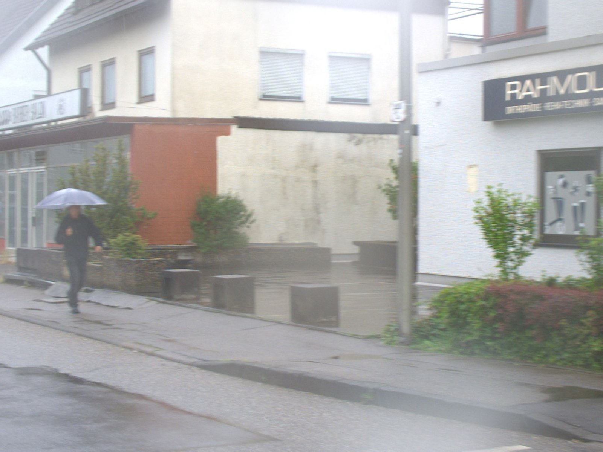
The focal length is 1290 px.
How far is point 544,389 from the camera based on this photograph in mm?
11264

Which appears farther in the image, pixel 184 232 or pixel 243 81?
pixel 243 81

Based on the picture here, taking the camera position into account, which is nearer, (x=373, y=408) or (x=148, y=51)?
(x=373, y=408)

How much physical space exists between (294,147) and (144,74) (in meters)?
6.03

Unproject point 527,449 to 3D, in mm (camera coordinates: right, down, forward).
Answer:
(1439, 1411, 8250)

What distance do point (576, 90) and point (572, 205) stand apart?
5.20ft

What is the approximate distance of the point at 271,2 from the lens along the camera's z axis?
31222 millimetres

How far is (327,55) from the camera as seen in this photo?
31981mm

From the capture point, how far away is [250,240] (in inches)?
1070

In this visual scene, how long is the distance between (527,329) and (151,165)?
16043 millimetres

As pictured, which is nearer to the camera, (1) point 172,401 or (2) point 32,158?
(1) point 172,401

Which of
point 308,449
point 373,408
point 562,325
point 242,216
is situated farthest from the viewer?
point 242,216

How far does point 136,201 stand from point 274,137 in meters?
5.30

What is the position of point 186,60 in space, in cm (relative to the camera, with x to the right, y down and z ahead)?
(-269, -385, 3025)

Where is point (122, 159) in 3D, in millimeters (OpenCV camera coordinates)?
(-3364, -1235, 24162)

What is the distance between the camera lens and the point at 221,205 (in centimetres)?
2689

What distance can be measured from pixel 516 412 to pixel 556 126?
9.96 m

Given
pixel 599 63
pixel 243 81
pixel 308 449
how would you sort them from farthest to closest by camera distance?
1. pixel 243 81
2. pixel 599 63
3. pixel 308 449

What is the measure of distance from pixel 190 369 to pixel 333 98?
2040 centimetres

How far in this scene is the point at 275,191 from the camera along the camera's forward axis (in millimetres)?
28035

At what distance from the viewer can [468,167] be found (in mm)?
20058

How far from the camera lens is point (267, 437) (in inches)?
339

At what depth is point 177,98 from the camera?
30.5 metres
